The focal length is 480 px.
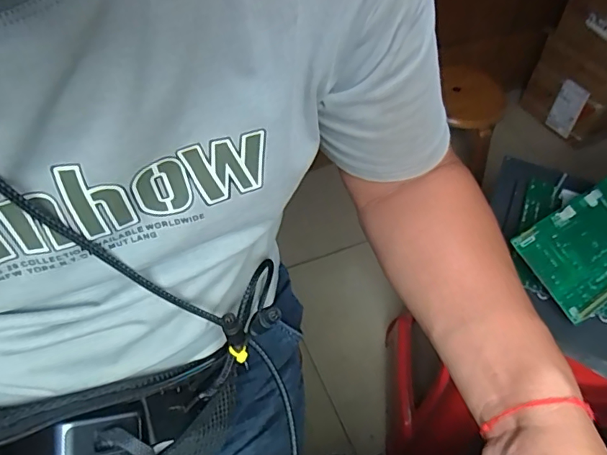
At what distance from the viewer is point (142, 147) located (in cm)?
23.1

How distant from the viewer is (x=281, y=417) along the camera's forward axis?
45.7 cm

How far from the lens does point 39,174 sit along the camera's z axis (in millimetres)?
229

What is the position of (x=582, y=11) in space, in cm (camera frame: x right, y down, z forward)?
(76.8, -59.6, 128.1)

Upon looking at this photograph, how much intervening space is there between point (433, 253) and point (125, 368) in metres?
0.224

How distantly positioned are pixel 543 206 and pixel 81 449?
621 mm

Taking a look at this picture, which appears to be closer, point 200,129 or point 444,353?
point 200,129

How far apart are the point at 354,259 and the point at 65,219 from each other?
97.7 centimetres

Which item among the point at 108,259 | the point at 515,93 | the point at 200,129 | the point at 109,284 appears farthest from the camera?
the point at 515,93

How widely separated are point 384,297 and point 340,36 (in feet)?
3.181

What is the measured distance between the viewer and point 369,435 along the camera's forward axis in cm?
97.5

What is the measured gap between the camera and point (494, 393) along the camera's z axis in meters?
0.267

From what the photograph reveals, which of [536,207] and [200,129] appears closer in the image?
[200,129]

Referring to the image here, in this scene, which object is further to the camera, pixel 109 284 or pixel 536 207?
pixel 536 207

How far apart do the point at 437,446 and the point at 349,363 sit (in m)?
0.293

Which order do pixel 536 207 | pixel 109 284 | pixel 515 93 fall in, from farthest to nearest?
1. pixel 515 93
2. pixel 536 207
3. pixel 109 284

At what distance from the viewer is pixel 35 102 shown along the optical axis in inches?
7.68

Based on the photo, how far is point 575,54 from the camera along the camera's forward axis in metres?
1.348

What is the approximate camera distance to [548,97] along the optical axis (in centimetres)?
147.9

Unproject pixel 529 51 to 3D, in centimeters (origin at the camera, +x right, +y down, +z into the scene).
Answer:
(68.7, -53.5, 142.2)

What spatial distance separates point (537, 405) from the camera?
0.239m

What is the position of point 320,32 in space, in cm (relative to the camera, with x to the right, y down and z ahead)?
(0.8, -9.4, 23.1)

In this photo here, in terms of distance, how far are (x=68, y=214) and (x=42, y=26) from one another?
9.5 centimetres
